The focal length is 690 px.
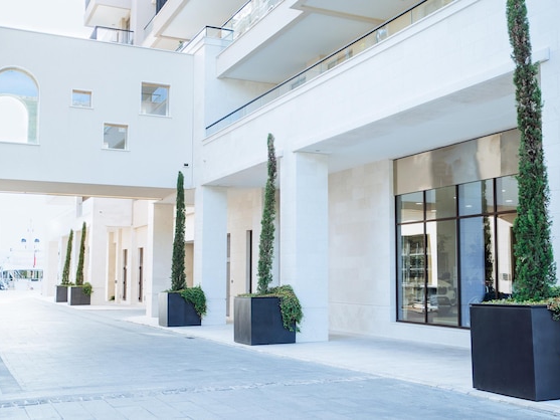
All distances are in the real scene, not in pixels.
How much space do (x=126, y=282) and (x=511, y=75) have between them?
3522cm

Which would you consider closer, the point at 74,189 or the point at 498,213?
the point at 498,213

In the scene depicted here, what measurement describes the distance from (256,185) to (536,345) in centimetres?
1522

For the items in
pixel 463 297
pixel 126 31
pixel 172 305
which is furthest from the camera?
pixel 126 31

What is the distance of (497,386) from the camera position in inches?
343

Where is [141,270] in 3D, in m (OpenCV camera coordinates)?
(-7.88, 3.46, 39.24)

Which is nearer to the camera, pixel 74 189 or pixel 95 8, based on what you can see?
pixel 74 189

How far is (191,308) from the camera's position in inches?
847

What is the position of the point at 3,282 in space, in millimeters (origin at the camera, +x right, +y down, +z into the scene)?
(-30722, 8102, 77074)

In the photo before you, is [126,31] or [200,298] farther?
[126,31]

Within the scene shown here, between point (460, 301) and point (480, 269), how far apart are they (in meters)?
0.91

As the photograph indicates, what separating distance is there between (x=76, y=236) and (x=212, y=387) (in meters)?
37.3

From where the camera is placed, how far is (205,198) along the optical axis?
2238cm

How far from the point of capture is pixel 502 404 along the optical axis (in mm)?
8265

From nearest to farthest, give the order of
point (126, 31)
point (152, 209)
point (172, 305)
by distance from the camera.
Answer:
point (172, 305)
point (152, 209)
point (126, 31)

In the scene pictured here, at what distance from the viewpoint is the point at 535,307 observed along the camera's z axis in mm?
8180

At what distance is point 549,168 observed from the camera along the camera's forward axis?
9162mm

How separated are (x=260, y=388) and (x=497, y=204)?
24.2 feet

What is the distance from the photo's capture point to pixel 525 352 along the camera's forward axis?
8182 mm

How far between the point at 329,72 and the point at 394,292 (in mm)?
5894

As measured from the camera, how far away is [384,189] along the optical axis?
17.9 metres

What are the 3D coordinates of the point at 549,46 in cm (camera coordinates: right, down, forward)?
(370, -224, 938)

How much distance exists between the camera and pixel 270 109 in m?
18.0
